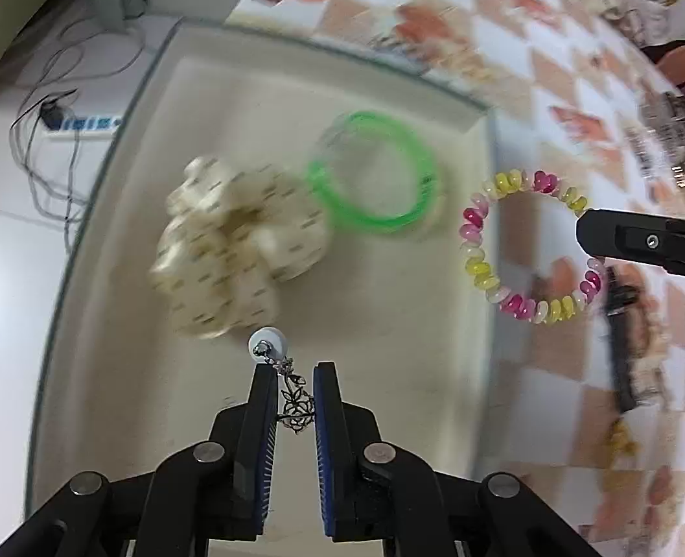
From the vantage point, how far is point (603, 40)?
0.40 metres

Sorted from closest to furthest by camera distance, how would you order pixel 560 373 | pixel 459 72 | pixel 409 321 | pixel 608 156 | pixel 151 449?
pixel 151 449, pixel 409 321, pixel 560 373, pixel 459 72, pixel 608 156

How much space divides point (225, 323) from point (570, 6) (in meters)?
0.59

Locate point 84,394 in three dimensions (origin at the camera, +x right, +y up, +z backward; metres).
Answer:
(-0.127, -0.060, -0.164)

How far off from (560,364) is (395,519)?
24.4 cm

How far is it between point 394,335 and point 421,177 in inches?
3.95

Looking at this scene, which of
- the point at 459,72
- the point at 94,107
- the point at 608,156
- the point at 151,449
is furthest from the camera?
the point at 94,107

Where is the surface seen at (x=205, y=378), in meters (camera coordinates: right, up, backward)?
(-0.066, -0.049, -0.184)

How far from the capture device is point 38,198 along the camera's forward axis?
677mm

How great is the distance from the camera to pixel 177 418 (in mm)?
175

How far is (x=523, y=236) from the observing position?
10.47 inches

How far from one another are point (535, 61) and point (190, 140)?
341 mm

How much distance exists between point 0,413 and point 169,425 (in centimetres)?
75.6

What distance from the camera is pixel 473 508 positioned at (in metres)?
0.07

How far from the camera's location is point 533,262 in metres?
0.26

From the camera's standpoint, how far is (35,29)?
734 millimetres

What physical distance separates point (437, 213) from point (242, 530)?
218 mm

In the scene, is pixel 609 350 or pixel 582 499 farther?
pixel 609 350

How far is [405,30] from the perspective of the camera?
0.941ft

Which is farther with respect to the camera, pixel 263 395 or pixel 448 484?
pixel 263 395

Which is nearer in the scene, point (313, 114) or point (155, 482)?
point (155, 482)

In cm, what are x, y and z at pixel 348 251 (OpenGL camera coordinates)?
(0.3, 1.5, -21.9)

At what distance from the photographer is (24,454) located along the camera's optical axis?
22.10 inches
